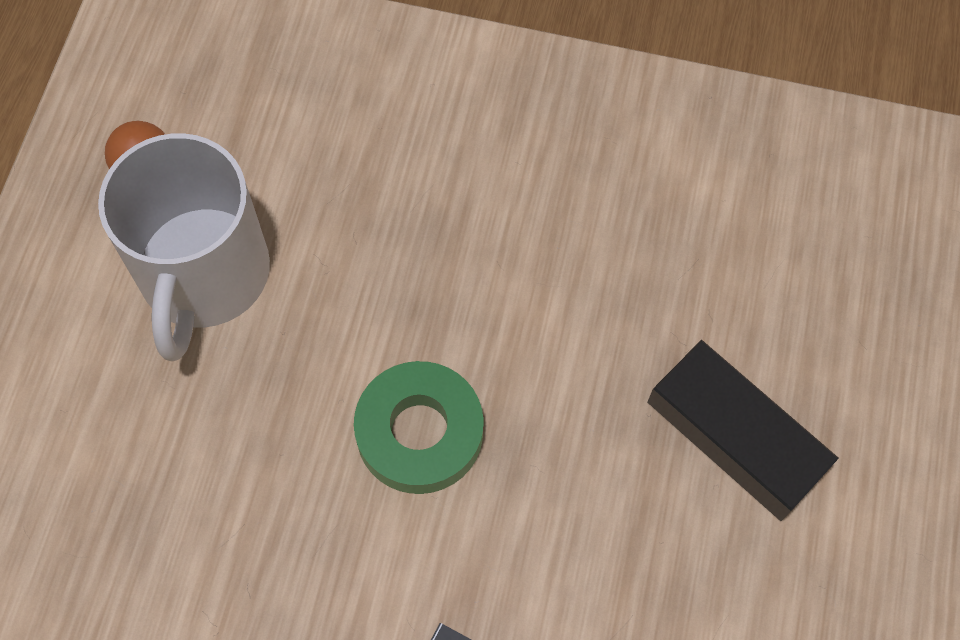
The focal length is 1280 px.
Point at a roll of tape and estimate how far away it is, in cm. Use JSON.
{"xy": [403, 395], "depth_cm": 71.5}
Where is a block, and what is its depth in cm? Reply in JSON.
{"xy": [741, 430], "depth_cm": 70.2}
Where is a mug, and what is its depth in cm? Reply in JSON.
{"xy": [180, 219], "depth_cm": 77.2}
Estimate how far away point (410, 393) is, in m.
0.716
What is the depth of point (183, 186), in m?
0.745
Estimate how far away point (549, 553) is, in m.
0.702
